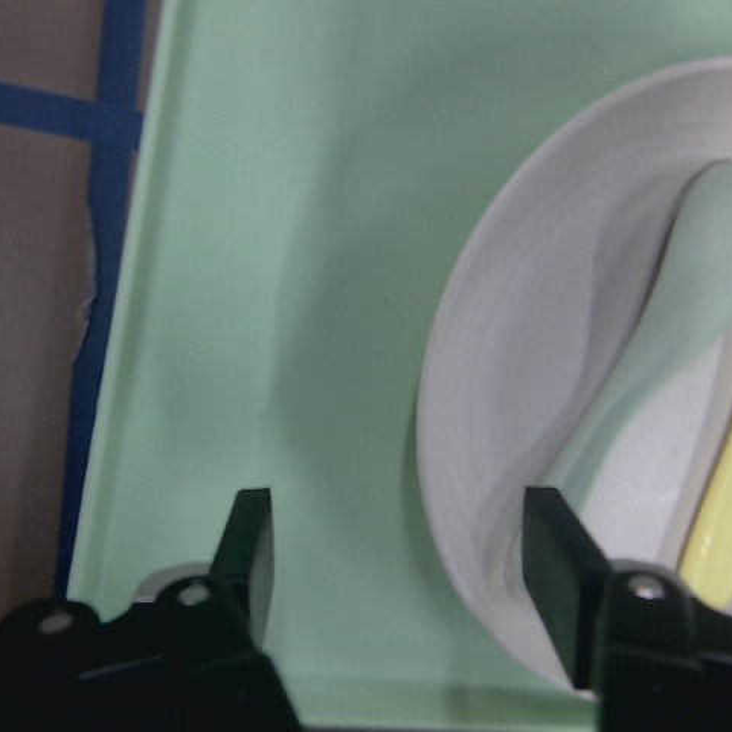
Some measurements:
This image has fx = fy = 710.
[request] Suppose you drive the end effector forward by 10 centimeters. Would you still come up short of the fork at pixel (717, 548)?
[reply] no
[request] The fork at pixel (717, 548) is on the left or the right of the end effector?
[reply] From what I can see, right.
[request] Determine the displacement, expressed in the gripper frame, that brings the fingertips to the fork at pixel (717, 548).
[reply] You'd move 11.3 centimeters to the right, 4.1 centimeters down and 8.0 centimeters forward.
